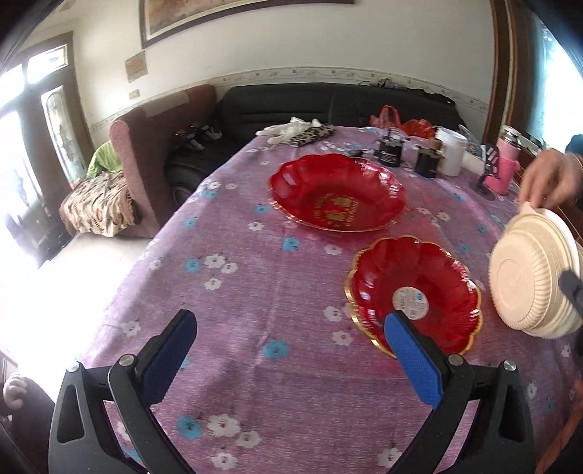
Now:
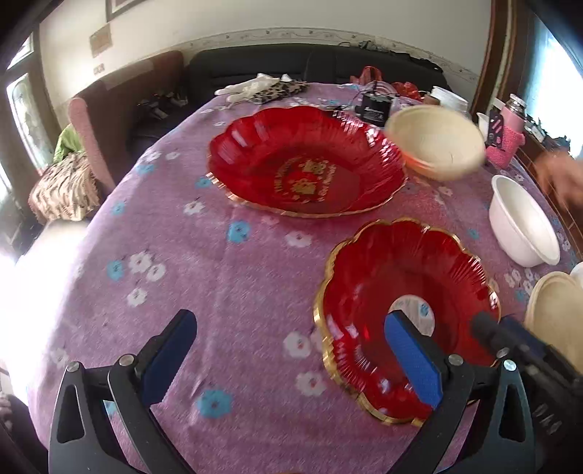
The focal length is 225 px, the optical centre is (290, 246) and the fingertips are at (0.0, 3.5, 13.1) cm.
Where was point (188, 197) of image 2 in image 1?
[250, 219]
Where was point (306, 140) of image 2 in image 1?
[336, 181]
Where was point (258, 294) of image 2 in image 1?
[306, 282]
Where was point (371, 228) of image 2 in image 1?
[382, 241]
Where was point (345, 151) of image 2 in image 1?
[364, 190]
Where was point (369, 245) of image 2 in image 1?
[381, 252]
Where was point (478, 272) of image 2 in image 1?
[460, 273]
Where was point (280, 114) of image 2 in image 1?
[317, 160]
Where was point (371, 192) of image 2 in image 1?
[383, 218]
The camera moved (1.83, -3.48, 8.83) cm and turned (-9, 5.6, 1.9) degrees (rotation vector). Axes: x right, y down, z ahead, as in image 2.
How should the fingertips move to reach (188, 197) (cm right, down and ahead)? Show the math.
Match in image 1: (250, 219)
Lens distortion: too large to triangulate
Depth ≈ 22.3 cm
Right of the camera ≈ -11.1 cm
Down from the camera ≈ -5.3 cm
Offset = (right, down, depth) - fingertips = (-11.1, -5.3, 22.3) - (0.0, 3.5, 13.1) = (-11.1, -8.8, 9.2) cm
Would the fingertips close on that exact spot? no
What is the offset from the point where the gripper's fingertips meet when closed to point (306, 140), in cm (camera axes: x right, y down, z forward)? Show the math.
Match in image 1: (336, 181)
Lens distortion: small
Without the rotation = (336, 181) rotated by (9, -5.6, -1.9) degrees = (313, 141)
Parallax in x = 313 - 306 = 7 px, too small to triangulate
Depth ≈ 26.8 cm
Right of the camera ≈ 2.0 cm
Down from the camera ≈ -13.7 cm
Offset = (right, down, depth) - fingertips = (2.0, -13.7, 26.8) - (0.0, 3.5, 13.1) = (2.0, -17.2, 13.7) cm
Would the fingertips close on that exact spot? no
